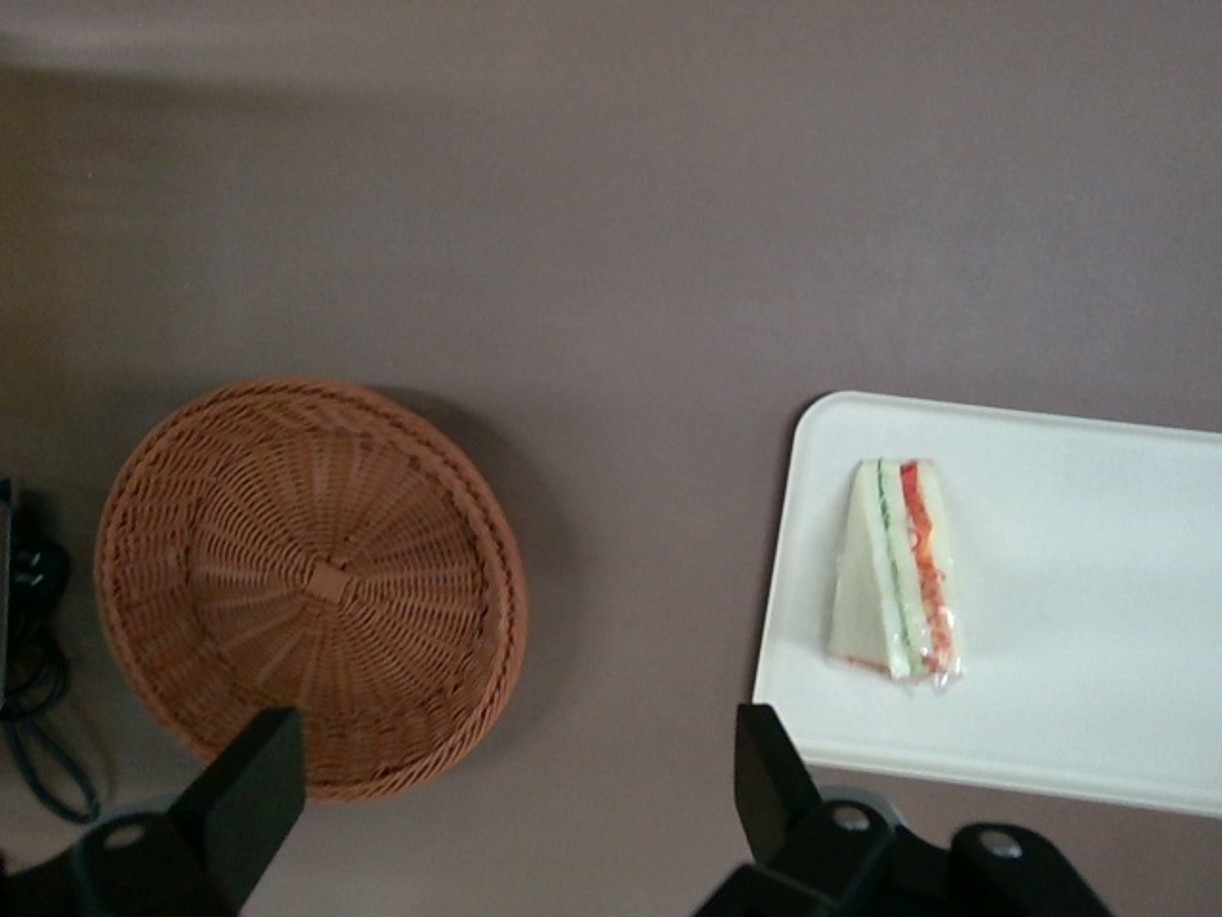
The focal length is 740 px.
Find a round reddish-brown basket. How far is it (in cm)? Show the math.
Pixel: (308, 553)
Endpoints: (108, 506), (520, 662)
Apparent span = √((520 - 108)² + (662 - 506)²) = 441 px
True span ≈ 28.9 cm
Depth = focal length × true span / apparent span = 740 × 28.9 / 441 = 48.5 cm
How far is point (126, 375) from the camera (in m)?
0.524
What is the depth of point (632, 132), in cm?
47.1
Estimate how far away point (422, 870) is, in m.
0.583
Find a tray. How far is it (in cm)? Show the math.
Pixel: (1083, 526)
Endpoints: (984, 784), (1026, 412)
Apparent span = √((1026 - 984)² + (784 - 412)²) = 374 px
True span ≈ 26.9 cm
Depth = focal length × true span / apparent span = 740 × 26.9 / 374 = 53.2 cm
